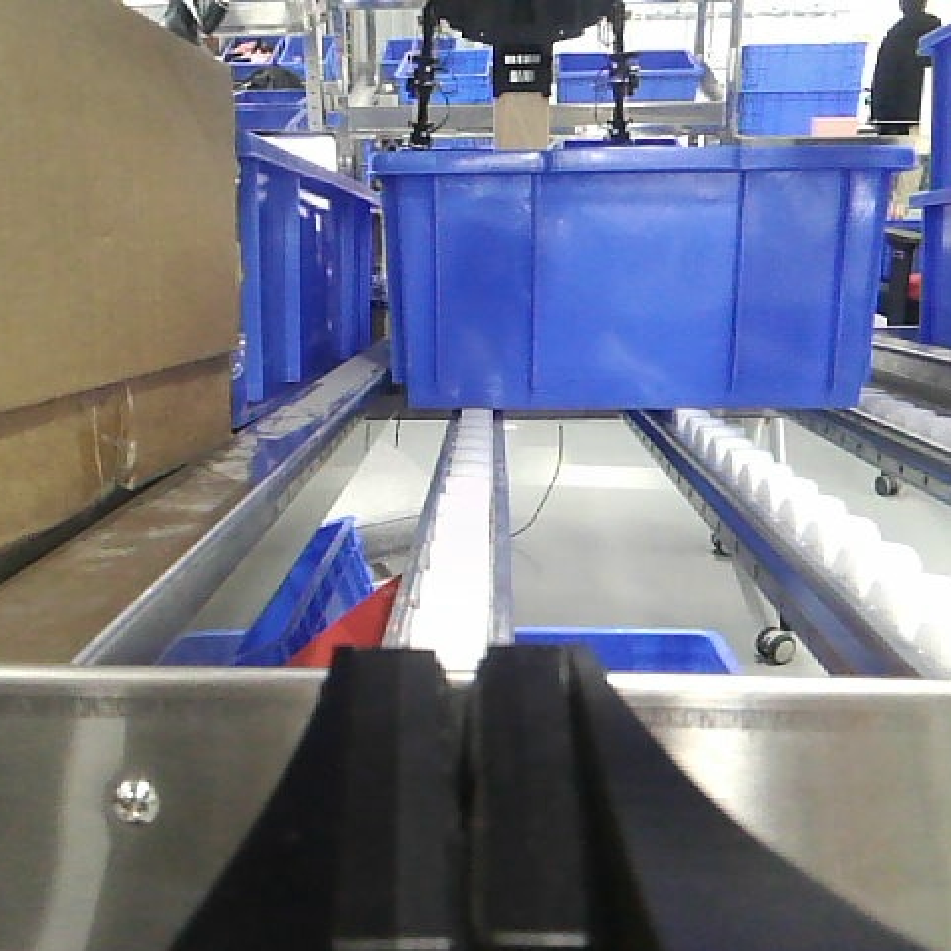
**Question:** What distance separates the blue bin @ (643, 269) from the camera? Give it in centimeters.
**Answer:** 66.3 cm

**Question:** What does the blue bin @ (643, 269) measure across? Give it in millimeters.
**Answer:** 176 mm

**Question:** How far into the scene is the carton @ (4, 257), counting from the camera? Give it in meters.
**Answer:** 0.308 m

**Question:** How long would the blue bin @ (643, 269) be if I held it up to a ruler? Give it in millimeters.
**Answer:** 330 mm

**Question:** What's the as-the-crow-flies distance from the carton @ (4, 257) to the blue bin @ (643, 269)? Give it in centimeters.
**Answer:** 44.9 cm

